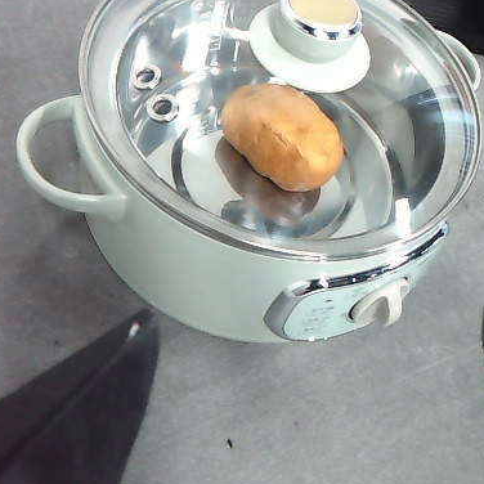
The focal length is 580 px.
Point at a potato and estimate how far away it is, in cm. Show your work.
Pixel: (274, 124)
Opposite edges: (238, 88), (329, 179)
Size in the image = √((329 − 238)² + (179 − 88)²) = 129 px
True size ≈ 9.1 cm
Distance from the camera = focal length × true size ÷ size in the image = 580 × 9.1 ÷ 129 = 40.9 cm
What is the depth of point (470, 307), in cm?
46.4
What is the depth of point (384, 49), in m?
0.431
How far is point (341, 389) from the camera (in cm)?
39.9
